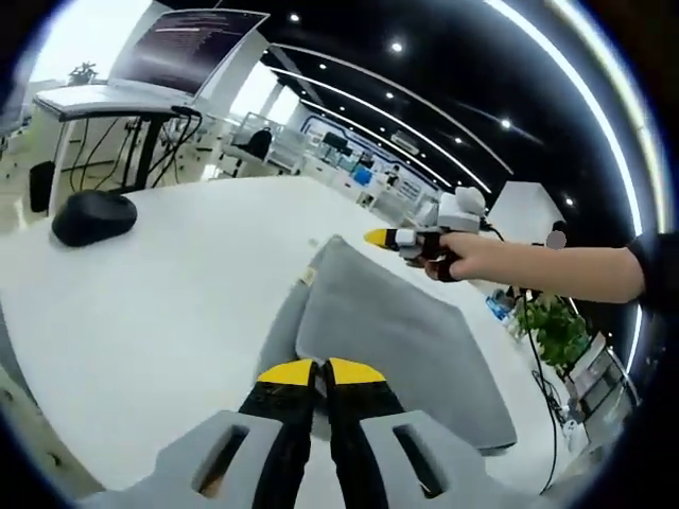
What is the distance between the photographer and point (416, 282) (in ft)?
1.720

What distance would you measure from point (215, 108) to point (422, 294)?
4.456 metres

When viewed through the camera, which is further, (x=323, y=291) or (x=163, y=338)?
(x=323, y=291)

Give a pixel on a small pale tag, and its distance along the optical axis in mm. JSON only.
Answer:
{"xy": [310, 276], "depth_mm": 284}

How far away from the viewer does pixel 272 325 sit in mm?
185

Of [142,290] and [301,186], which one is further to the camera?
[301,186]

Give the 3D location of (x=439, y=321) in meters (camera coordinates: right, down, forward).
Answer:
(0.208, 0.123, 0.378)

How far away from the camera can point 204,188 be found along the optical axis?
33.5 centimetres

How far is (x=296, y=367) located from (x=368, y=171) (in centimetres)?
366.8

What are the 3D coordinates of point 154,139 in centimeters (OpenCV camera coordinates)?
(-43.0, -28.8, 36.4)

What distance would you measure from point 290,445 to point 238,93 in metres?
5.014

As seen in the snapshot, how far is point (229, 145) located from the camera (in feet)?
7.497

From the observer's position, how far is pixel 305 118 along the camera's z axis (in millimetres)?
5561

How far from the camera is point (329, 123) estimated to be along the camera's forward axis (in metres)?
5.283

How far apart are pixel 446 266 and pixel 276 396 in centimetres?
29.8

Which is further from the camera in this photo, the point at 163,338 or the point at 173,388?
the point at 163,338

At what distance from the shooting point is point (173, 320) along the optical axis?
0.425ft

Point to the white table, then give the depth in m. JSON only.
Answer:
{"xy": [179, 285], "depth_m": 0.158}

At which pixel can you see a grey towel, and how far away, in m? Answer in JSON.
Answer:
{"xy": [407, 350], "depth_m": 0.253}

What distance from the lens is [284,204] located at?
0.488m
